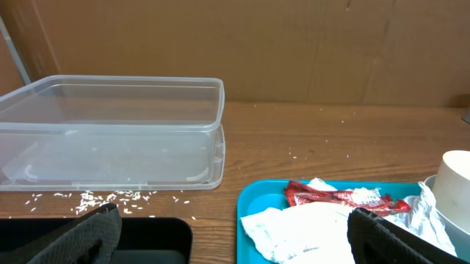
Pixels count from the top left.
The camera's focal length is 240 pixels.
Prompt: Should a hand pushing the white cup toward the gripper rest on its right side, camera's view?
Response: yes

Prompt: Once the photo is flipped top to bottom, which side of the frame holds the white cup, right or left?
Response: right

